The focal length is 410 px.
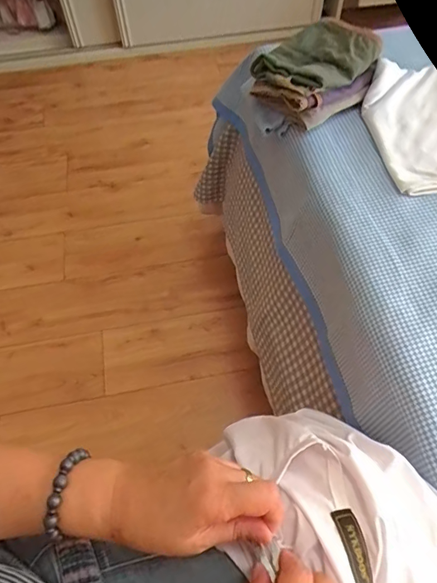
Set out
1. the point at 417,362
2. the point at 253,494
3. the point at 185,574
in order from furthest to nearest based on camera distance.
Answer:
the point at 417,362 → the point at 185,574 → the point at 253,494

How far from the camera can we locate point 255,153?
2.293 feet

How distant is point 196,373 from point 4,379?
43.3cm

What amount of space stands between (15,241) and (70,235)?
0.478ft

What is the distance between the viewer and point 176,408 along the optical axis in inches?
34.92

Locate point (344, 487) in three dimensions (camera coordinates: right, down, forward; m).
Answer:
(0.106, 0.165, 0.347)

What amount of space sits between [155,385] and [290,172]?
56.0cm

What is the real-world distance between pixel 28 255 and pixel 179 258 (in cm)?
39.1

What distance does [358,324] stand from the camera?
0.486m

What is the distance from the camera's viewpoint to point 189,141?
3.809 feet

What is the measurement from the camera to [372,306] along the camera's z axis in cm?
47.8

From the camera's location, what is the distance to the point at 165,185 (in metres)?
1.164

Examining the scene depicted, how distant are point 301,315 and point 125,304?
524 mm

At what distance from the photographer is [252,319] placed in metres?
0.767

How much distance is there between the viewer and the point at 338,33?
556 millimetres

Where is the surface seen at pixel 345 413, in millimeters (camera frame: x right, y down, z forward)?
(157, 152, 509)

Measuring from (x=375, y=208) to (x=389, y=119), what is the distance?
0.488ft

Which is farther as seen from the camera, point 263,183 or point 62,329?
point 62,329

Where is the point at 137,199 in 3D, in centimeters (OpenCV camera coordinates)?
(-22.9, -25.9, 116.1)

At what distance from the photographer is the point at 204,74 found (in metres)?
1.273

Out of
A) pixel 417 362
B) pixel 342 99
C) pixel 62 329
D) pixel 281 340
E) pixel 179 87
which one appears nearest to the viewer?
pixel 417 362

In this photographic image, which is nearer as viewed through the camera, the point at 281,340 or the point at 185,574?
the point at 185,574

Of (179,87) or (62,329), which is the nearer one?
(62,329)
